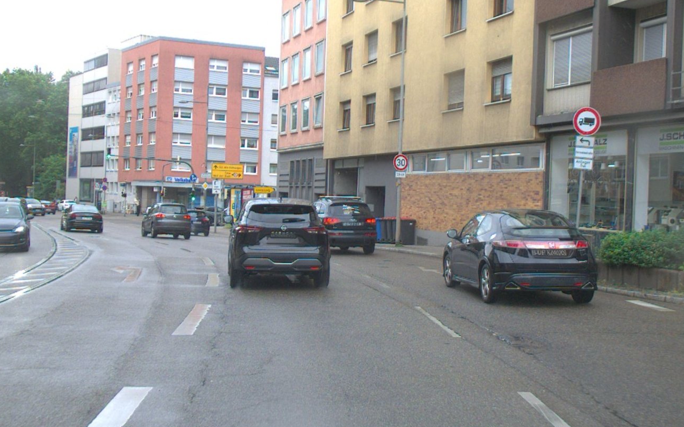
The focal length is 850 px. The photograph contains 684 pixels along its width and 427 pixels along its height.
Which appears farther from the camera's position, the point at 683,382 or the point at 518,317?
the point at 518,317

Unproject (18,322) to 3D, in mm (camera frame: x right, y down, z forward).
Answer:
(-4091, 1320, 10800)

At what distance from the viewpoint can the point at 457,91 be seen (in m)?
31.6

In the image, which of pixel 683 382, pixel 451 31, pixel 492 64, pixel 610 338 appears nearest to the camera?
pixel 683 382

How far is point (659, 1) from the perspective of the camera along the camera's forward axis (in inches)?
889

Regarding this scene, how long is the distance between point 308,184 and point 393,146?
13.5 metres

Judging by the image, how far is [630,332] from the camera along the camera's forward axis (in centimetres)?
1038

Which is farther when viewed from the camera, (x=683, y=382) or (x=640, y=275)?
(x=640, y=275)

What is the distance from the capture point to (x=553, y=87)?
2547 centimetres

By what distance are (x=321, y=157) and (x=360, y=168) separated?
18.7 ft

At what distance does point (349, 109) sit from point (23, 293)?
29.8m

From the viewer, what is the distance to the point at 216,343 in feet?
30.9

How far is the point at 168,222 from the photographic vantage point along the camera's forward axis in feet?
129

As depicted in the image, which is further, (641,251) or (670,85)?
(670,85)

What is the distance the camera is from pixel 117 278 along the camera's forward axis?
1689 cm

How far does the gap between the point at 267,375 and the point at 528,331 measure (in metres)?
4.13

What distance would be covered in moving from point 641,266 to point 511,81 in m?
13.6

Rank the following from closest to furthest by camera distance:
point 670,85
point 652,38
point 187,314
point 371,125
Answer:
point 187,314 → point 670,85 → point 652,38 → point 371,125

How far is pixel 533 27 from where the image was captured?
26.3 metres

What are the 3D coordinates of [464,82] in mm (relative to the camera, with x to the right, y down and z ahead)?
(4408, -4483, 30525)

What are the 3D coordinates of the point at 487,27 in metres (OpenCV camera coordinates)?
(4.99, -6.07, 29.05)

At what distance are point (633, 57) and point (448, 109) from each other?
31.6 feet

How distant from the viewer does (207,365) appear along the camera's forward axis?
816cm
